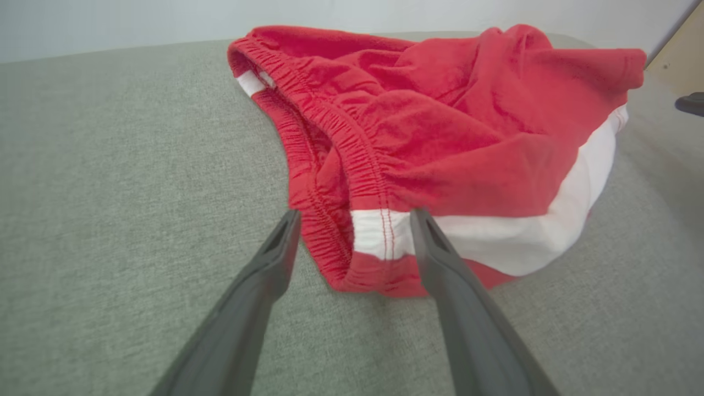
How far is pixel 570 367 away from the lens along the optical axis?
0.13 metres

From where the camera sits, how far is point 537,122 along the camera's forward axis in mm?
170

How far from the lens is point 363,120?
0.13 m

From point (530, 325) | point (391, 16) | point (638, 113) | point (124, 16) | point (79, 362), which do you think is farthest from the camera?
point (391, 16)

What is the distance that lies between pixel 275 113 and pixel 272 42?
52 mm

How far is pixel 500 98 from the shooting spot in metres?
0.17

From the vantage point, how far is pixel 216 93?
20.3cm

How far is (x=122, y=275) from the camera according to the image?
0.382 ft

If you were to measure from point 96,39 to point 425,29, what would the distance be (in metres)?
0.58

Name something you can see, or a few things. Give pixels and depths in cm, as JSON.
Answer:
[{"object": "gathered elastic waistband", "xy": [352, 148], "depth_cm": 12.8}]

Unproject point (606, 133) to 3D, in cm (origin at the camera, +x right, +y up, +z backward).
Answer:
(20.4, 6.2, -20.4)

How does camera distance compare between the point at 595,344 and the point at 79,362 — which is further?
the point at 595,344

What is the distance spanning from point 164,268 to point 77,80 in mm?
213

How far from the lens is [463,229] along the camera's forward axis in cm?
11.5

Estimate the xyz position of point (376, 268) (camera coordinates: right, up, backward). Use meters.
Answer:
(0.010, -0.025, -0.114)

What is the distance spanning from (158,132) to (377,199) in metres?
0.15

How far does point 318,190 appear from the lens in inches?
5.45

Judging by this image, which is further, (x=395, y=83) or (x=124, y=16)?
(x=124, y=16)
